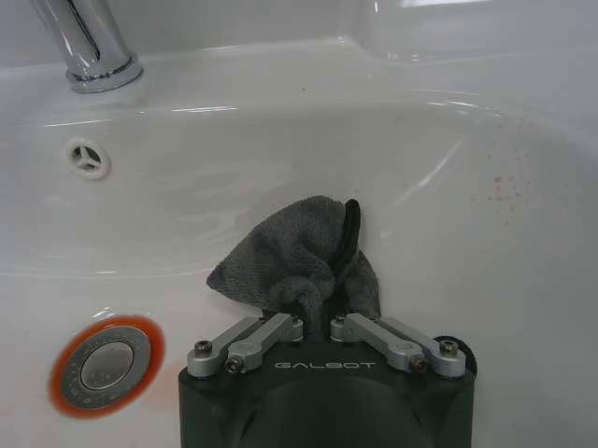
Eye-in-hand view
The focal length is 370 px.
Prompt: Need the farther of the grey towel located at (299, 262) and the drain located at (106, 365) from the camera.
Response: the drain

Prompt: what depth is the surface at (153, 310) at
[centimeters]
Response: about 26.1 cm

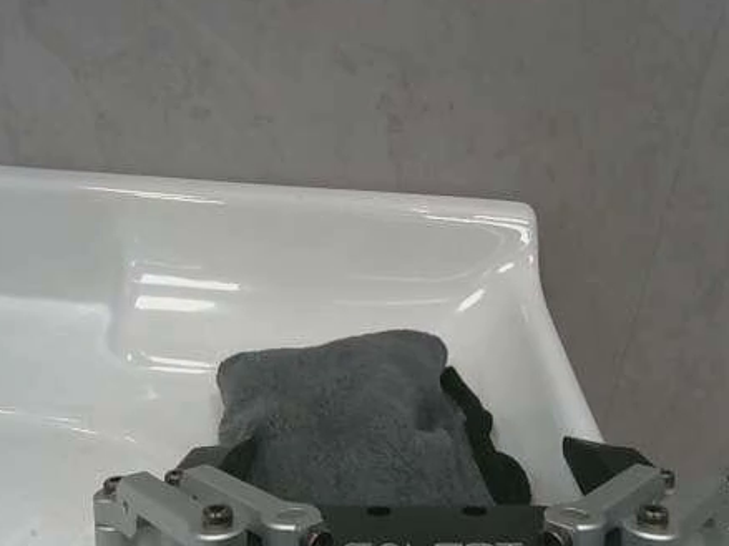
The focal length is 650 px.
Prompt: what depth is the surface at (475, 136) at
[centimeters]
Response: about 34.5 cm

